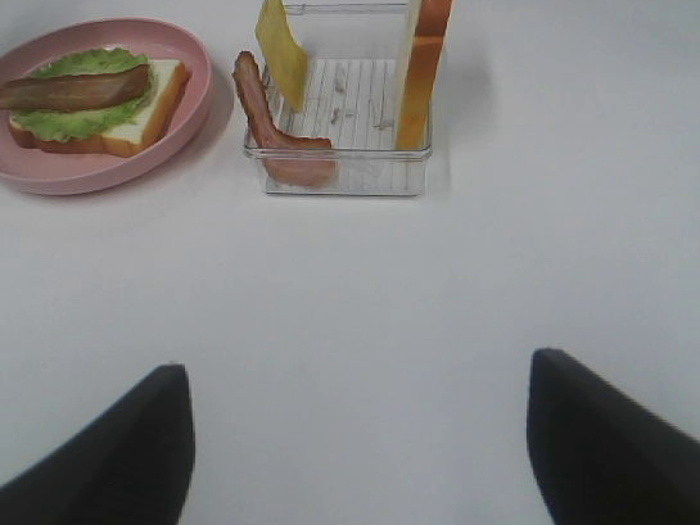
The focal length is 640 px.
For this image, determine the depth of the surface at (x=655, y=111).
[a] 147.7 centimetres
[b] 87.2 centimetres
[c] 51.4 centimetres
[d] 250.3 centimetres
Answer:
[c] 51.4 centimetres
For this image, determine the depth of the surface at (x=673, y=503).
[a] 7.3 centimetres
[b] 3.8 centimetres
Answer:
[a] 7.3 centimetres
For this image, determine the depth of the surface at (x=52, y=507).
[a] 7.4 centimetres
[b] 4.4 centimetres
Answer:
[a] 7.4 centimetres
